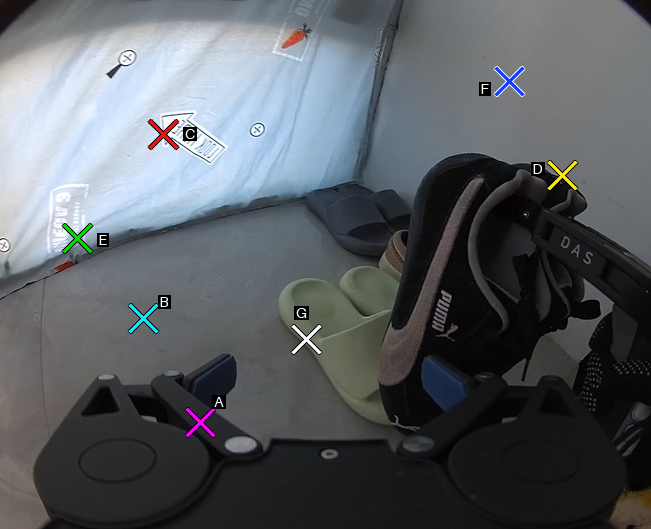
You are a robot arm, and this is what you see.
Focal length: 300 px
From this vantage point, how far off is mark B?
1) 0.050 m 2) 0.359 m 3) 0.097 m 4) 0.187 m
2)

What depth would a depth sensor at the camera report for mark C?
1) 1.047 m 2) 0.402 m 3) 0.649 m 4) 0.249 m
2)

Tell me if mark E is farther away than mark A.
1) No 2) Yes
2)

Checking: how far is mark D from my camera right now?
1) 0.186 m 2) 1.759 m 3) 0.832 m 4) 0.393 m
4)

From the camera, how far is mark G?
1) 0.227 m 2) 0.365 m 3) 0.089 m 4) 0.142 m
2)

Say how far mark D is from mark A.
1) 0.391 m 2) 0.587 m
2)

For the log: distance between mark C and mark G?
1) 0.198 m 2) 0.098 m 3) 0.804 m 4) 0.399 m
4)

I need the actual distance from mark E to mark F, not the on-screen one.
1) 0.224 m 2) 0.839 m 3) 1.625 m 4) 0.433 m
2)

